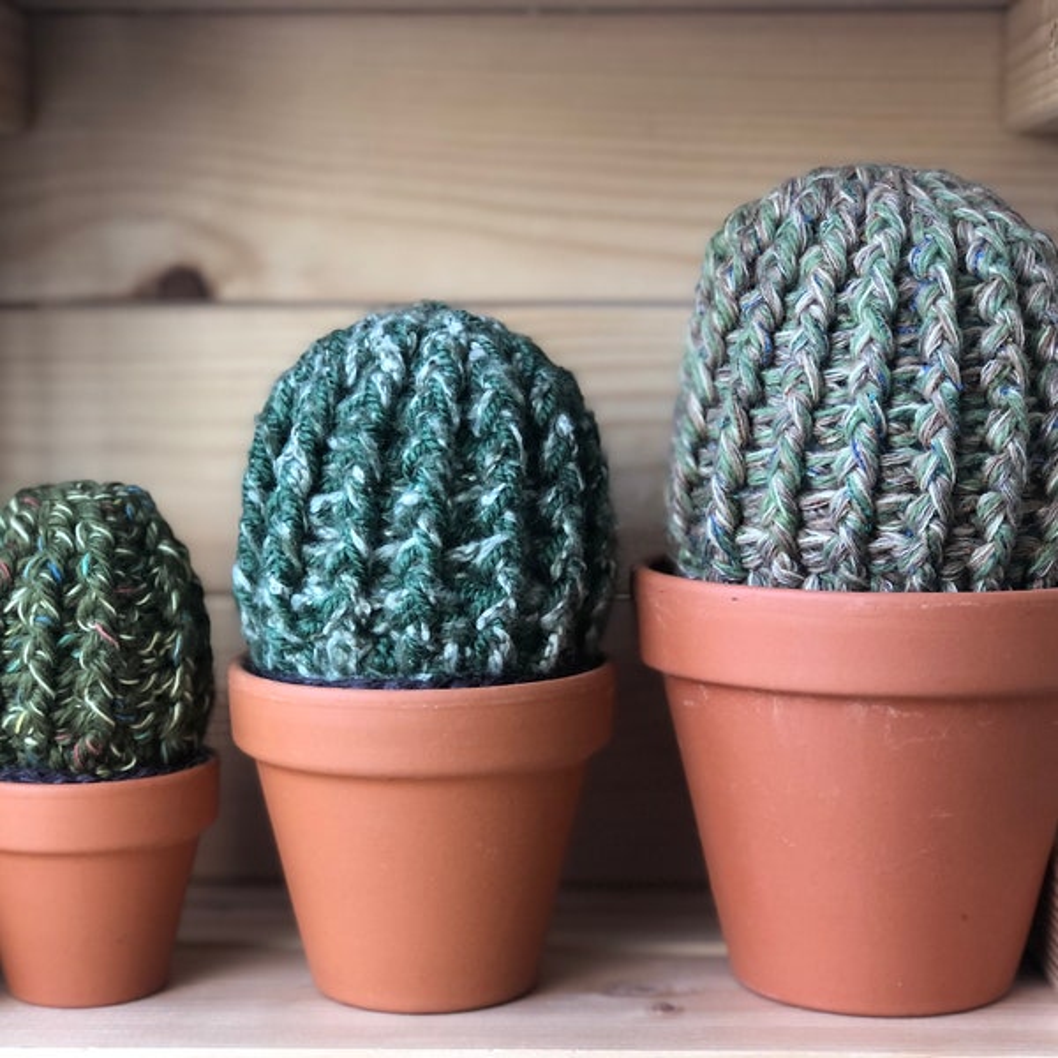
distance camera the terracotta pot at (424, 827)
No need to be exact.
About 49 cm from the camera.
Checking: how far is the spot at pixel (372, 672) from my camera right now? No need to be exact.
Around 49 cm.
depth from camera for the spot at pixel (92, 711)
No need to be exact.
I'd say 50 cm.
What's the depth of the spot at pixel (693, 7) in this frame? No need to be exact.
It's about 58 cm away.
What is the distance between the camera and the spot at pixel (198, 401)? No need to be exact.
The camera is 59 cm from the spot at pixel (198, 401).
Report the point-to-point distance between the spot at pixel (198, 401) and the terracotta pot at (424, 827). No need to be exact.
The distance is about 15 cm.
